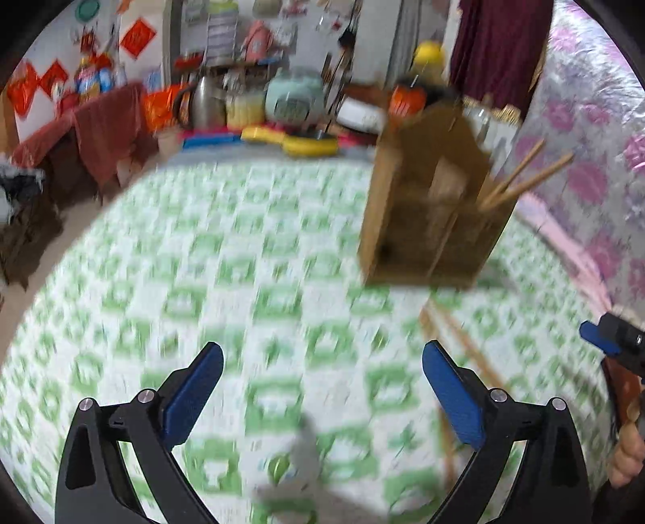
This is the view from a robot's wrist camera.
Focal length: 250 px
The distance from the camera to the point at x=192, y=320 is 8.1 inches.
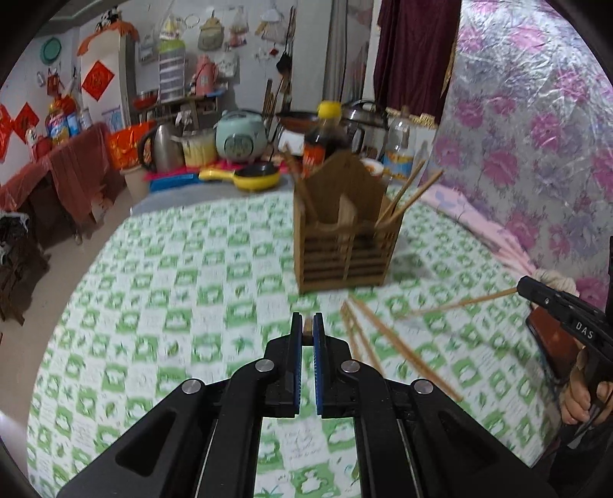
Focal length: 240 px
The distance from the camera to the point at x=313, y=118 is 35.3 inches.
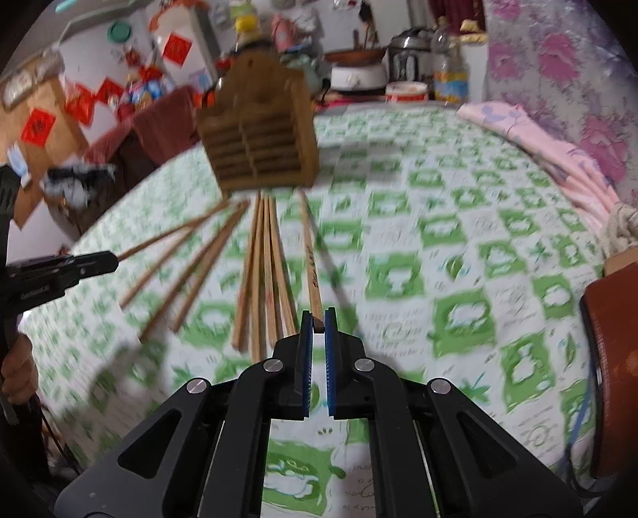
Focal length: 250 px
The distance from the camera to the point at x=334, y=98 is 31.8 inches.
